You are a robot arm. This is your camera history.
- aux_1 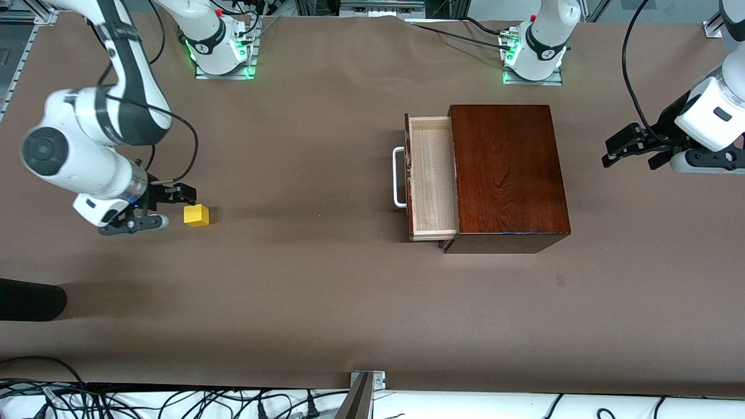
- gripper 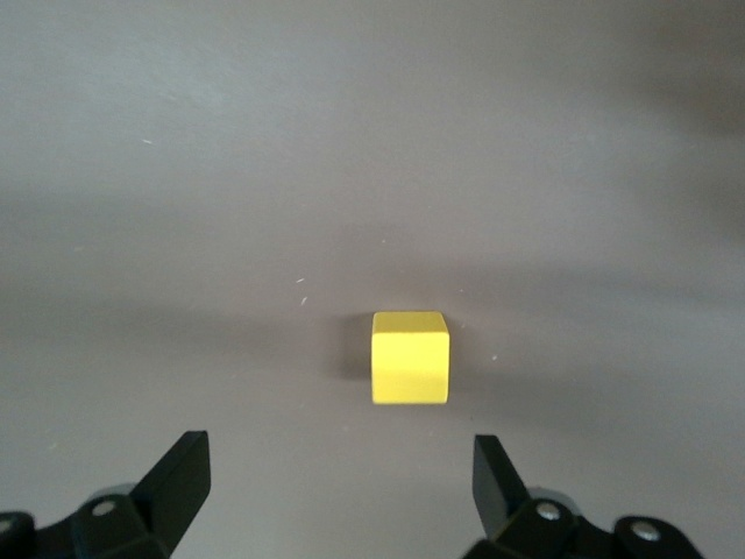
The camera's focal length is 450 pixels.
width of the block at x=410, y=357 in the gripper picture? ~5.0 centimetres
